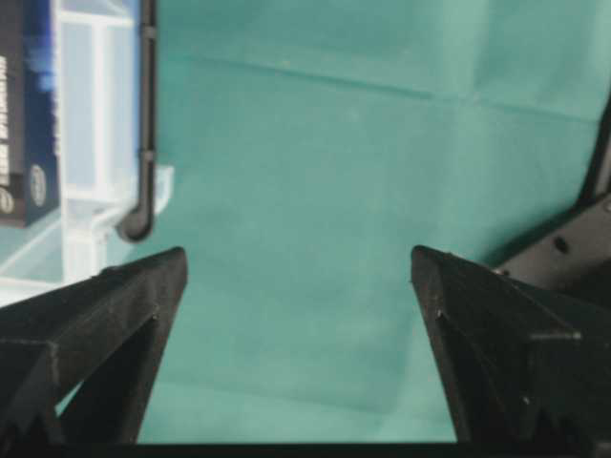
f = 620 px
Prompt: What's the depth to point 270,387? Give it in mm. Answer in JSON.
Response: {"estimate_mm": 469}

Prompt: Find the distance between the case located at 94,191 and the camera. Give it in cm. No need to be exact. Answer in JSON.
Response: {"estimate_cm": 25}

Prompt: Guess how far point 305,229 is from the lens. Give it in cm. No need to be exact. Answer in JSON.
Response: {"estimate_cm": 42}

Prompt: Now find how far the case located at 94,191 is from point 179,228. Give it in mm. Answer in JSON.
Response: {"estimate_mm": 175}

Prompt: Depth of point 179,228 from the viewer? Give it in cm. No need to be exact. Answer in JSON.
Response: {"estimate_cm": 43}

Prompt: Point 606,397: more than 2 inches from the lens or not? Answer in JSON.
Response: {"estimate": true}

